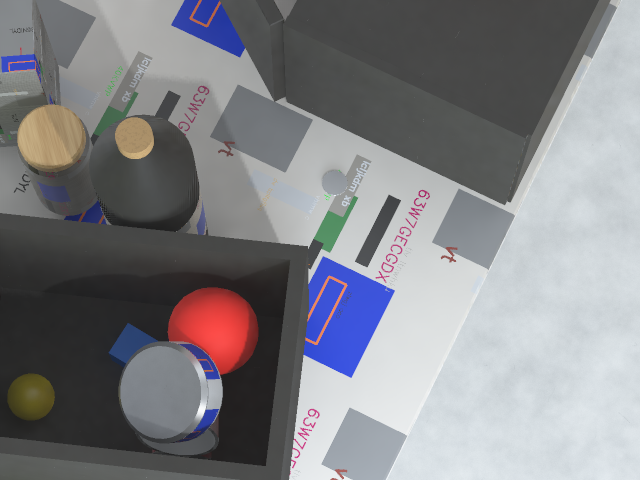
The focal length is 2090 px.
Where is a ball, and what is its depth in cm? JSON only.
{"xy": [31, 397], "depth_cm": 187.7}
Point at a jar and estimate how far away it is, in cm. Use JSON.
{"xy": [57, 159], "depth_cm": 182.7}
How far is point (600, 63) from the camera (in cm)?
265.8
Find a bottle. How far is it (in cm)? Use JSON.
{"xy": [147, 176], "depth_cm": 169.6}
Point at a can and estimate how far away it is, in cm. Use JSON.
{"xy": [170, 391], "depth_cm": 173.0}
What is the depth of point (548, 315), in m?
2.571
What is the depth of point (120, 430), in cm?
191.2
